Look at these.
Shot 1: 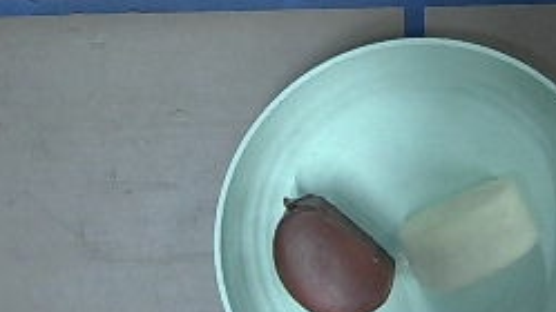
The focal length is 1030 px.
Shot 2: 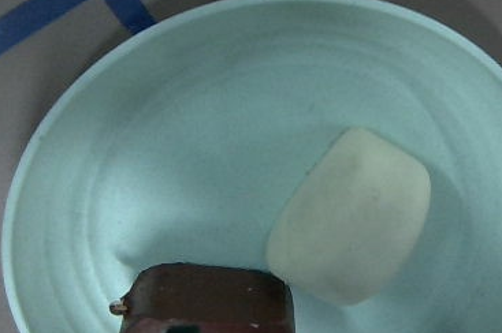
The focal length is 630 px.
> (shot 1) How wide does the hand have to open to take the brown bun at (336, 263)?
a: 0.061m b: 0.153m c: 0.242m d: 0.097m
a
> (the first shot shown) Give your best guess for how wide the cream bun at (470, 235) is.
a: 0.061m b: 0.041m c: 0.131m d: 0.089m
b
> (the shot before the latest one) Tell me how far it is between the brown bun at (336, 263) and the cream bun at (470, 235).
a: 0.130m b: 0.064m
b
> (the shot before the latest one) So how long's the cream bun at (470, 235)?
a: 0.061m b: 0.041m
a
